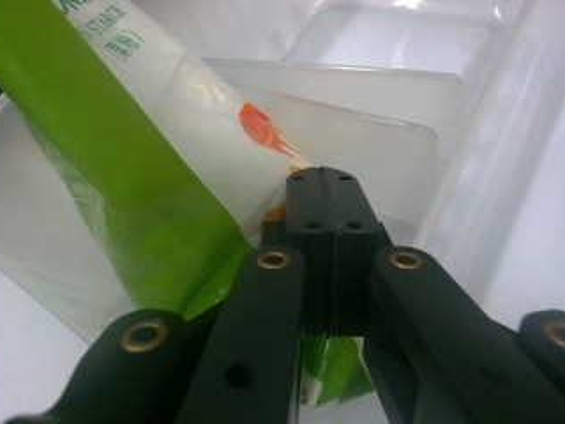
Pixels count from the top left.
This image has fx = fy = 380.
How far off is the spot at x=463, y=83 from whoever took this picture? Give it in cm. No need to be exact. Number only. 19
How far off is the spot at x=475, y=318 from whoever took this picture? Give it in cm. No need to be exact. Number only. 6
How far off is the spot at x=159, y=334 from whoever took this picture? Give it in cm. No need to be exact. Number only. 6
How far off is the spot at x=406, y=29 from whoever took this picture? Give it in cm. No need to be exact. Number only. 22
How far off is the spot at x=362, y=29 from whoever took this picture? Give it in cm. No need to be exact. Number only. 23
How far off is the spot at x=327, y=248 from whoever took this picture? Give it in cm. No need to be exact. Number only. 9
Quick one: depth of the spot at x=498, y=228? Give it in cm. No need to be exact. Number only. 16
